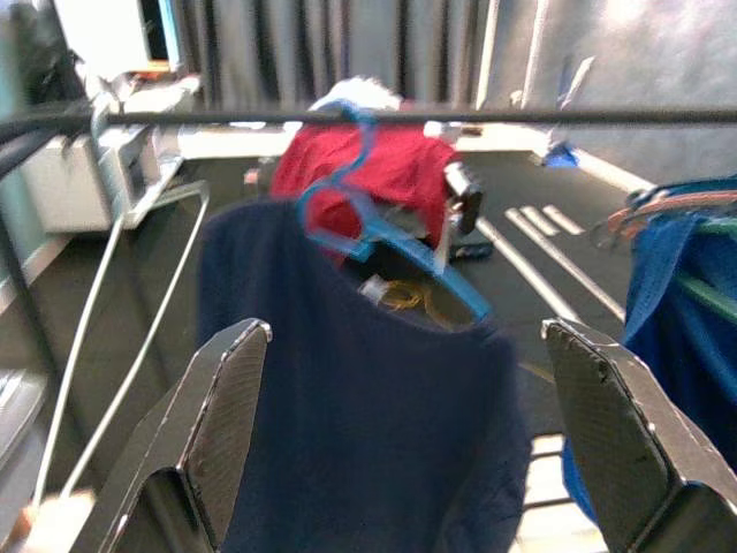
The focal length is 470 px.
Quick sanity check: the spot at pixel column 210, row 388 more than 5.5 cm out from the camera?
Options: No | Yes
Yes
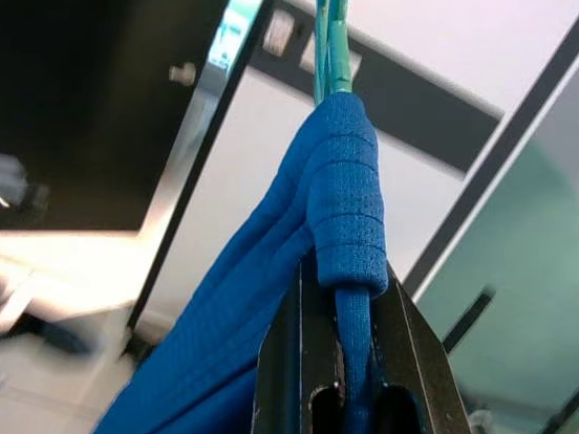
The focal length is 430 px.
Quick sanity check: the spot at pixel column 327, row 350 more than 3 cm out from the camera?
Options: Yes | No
Yes
